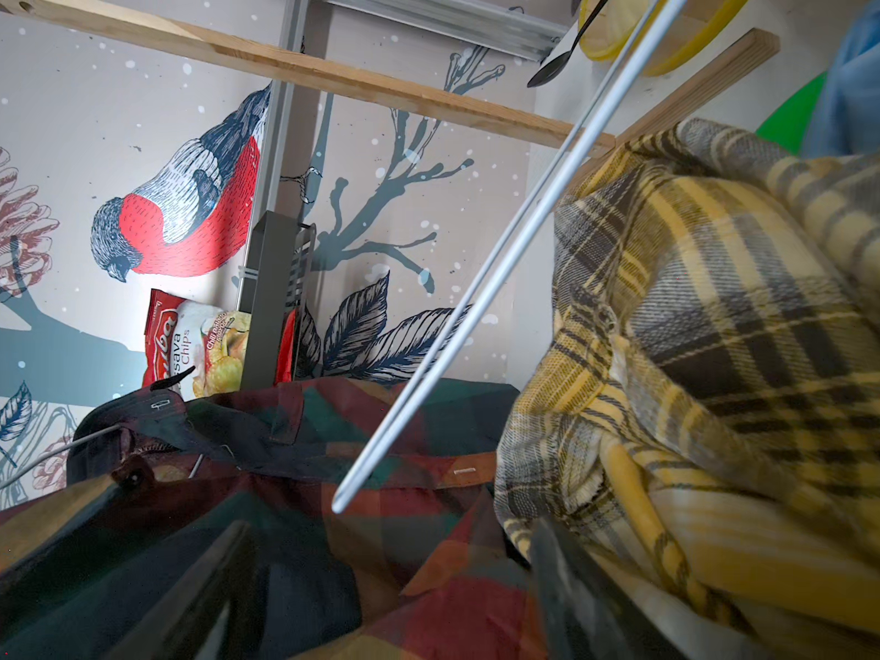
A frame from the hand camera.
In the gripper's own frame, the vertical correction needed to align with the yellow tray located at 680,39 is 14.9 cm up.
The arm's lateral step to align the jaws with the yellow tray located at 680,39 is 25.9 cm right.
